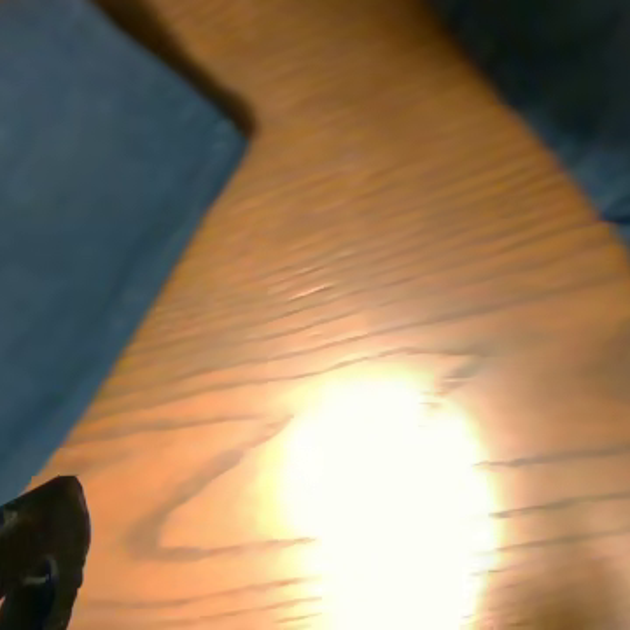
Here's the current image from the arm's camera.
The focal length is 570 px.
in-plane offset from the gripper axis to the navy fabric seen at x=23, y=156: Left by 5.7 inches and up by 1.3 inches.
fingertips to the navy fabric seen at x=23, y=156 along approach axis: 6.8 inches.
